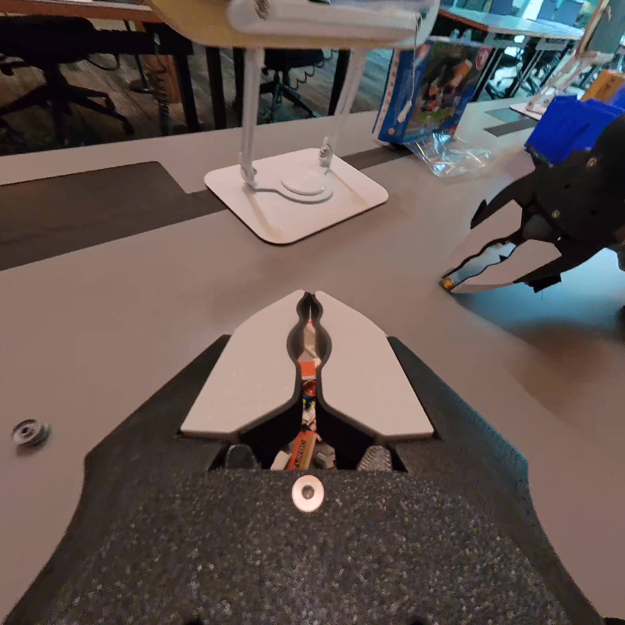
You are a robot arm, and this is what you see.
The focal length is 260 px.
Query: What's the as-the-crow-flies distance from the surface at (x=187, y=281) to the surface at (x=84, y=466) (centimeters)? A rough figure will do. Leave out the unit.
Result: 15
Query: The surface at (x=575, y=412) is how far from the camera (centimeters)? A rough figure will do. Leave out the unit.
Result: 23
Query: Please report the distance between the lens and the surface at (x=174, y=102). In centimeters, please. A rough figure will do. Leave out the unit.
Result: 209
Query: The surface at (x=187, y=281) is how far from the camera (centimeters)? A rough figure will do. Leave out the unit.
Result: 25
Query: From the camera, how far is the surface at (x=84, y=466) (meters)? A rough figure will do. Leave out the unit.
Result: 0.15
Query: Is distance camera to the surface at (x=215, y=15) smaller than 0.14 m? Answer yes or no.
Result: no
